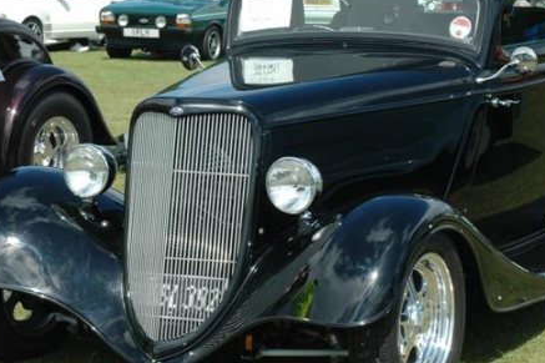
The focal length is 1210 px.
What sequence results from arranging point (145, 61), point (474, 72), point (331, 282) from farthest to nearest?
point (145, 61) → point (474, 72) → point (331, 282)

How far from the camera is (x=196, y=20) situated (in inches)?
796

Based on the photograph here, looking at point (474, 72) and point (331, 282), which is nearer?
point (331, 282)

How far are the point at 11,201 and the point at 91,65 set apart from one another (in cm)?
1458

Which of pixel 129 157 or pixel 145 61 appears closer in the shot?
pixel 129 157

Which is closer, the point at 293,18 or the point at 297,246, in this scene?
the point at 297,246

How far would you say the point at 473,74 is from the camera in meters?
5.56

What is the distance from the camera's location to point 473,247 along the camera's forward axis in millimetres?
4936

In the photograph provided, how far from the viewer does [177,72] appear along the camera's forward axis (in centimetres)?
1872

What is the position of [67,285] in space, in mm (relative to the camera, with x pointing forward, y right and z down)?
(5095, -849, 430)

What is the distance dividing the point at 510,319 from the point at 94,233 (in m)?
2.11

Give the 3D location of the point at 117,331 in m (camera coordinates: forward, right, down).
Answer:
(4.93, -0.62, 0.60)

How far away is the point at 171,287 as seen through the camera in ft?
16.0

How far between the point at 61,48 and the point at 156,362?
64.3 ft

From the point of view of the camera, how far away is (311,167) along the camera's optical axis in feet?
15.5

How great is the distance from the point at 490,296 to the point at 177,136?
147 cm

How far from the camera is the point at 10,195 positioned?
5468 millimetres

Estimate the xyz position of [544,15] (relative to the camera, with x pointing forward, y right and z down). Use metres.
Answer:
(6.32, 1.43, -0.87)

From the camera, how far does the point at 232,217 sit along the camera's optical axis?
15.7 ft

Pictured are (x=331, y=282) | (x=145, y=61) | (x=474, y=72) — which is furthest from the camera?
(x=145, y=61)

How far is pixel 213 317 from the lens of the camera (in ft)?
15.6

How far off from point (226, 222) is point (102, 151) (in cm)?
86

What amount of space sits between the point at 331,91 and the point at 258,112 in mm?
432
